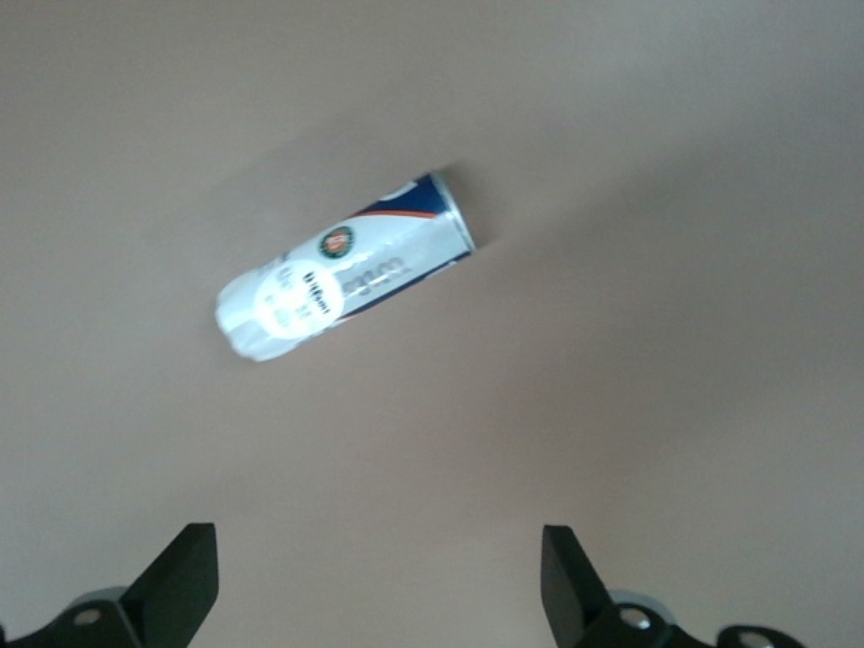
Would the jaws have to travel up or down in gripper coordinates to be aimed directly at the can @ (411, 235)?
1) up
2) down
1

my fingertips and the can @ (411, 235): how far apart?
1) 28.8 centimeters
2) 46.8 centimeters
1

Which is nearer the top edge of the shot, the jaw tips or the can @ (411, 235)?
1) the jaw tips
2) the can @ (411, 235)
2

